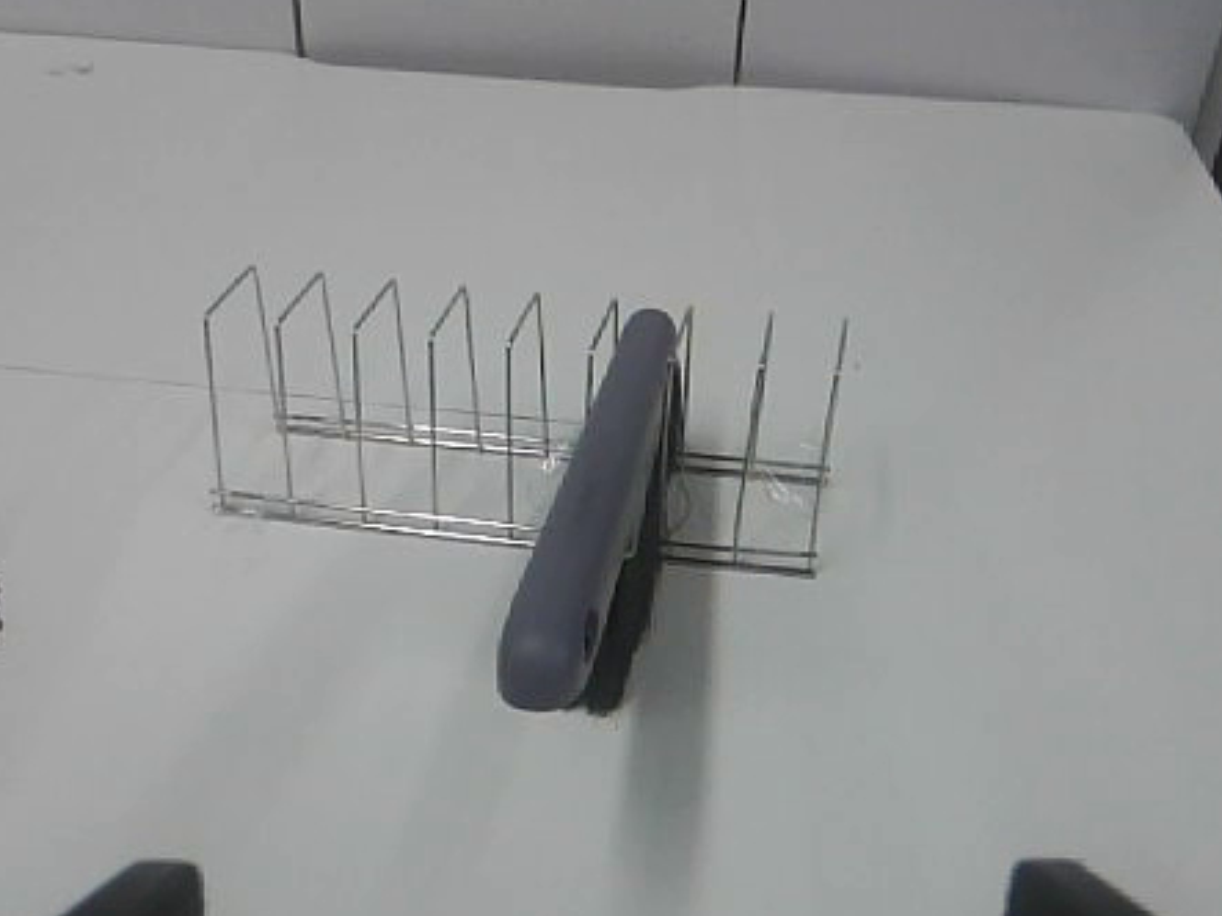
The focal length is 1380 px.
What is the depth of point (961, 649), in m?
0.612
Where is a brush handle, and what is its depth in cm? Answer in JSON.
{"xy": [555, 624], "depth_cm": 41.2}
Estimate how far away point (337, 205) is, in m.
0.970
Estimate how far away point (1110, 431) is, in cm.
75.6
